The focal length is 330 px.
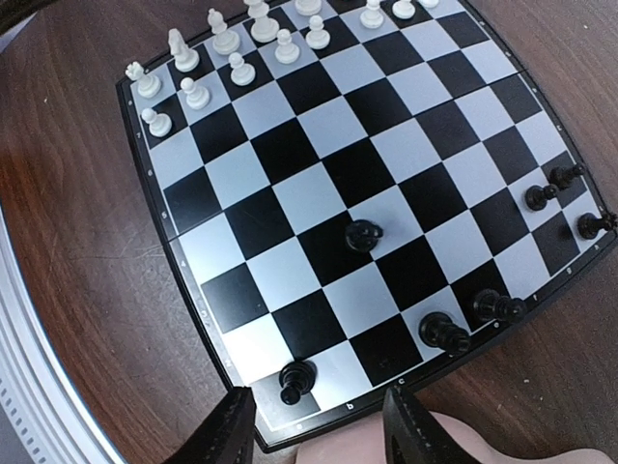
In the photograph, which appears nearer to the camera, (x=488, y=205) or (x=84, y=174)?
(x=488, y=205)

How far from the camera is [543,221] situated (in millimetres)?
169

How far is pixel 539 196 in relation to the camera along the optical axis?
0.163 meters

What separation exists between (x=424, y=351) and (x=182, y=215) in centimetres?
16.1

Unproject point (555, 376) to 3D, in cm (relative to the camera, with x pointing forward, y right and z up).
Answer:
(16.8, 16.8, -10.2)

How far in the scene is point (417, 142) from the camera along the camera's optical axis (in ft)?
0.595

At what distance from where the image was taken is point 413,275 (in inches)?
6.73

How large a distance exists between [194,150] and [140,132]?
0.049 m

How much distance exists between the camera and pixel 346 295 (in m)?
0.173

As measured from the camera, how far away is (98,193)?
0.698 ft

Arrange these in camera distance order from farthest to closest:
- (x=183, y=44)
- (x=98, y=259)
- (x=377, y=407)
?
(x=98, y=259) → (x=183, y=44) → (x=377, y=407)

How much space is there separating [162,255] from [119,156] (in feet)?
0.291

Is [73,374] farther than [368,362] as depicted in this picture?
Yes

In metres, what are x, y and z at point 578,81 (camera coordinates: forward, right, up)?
(0.196, 0.226, 0.126)

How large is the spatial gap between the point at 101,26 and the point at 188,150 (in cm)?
21.7

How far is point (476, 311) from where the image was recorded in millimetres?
159

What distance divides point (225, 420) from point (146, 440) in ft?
0.607

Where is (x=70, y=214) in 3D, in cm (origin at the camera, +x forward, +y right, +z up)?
(21.3, -19.5, 1.2)

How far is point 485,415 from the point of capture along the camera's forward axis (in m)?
0.170

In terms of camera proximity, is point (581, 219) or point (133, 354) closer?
point (581, 219)

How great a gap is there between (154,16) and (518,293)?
0.364 m

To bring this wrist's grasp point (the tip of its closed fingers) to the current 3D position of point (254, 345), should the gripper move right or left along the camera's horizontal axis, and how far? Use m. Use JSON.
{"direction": "left", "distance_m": 0.035}

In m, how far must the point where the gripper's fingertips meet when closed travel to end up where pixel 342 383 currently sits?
0.081

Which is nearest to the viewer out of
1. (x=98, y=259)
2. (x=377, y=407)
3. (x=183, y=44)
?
(x=377, y=407)

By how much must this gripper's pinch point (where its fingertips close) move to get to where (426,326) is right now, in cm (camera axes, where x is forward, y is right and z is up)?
(6.7, 5.7, 0.4)

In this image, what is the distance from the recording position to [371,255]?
174 mm

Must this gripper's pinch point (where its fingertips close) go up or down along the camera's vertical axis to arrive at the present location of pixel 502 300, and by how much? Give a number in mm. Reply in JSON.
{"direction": "up", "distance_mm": 20}
